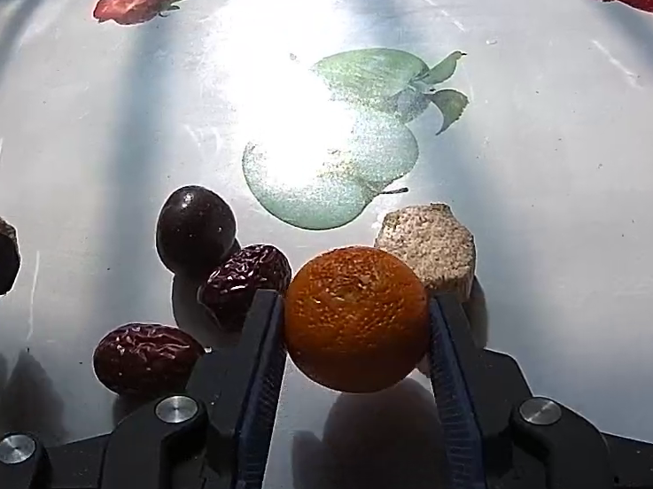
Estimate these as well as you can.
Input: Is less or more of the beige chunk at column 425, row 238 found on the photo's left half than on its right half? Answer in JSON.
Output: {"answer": "less"}
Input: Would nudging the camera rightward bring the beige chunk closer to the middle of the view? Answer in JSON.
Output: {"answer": "yes"}
